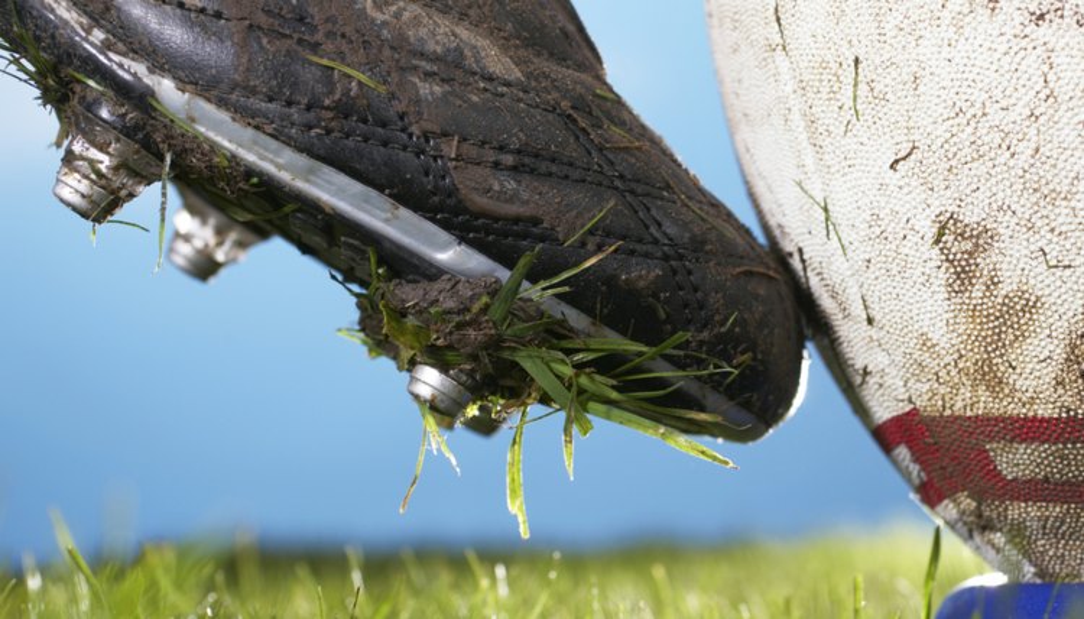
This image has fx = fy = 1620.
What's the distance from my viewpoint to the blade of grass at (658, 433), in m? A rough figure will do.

0.31

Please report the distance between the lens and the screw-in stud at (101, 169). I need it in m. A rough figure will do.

0.29

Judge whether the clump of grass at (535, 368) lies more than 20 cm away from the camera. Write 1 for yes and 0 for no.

1

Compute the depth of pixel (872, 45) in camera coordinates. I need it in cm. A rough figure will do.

31

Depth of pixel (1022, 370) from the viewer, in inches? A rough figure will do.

12

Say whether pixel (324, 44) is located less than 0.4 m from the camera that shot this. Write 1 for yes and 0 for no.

1

